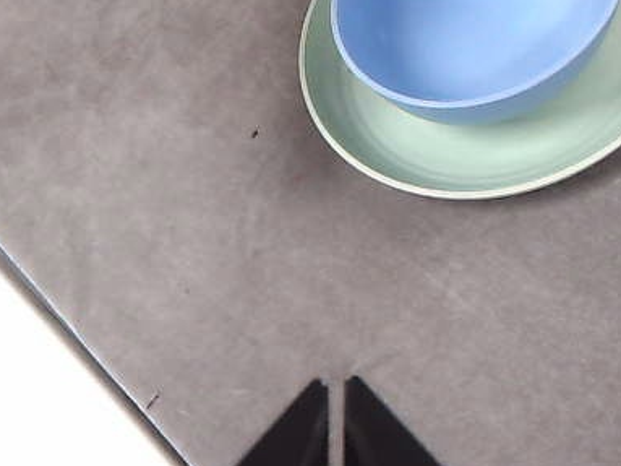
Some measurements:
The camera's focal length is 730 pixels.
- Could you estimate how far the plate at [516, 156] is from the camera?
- 35.5 centimetres
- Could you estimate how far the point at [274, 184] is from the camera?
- 40.8 centimetres
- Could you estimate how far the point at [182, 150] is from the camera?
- 44.2 centimetres
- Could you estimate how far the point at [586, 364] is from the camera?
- 31.0 centimetres
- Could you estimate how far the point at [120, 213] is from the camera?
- 44.1 centimetres
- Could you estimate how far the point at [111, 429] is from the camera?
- 38.7 centimetres
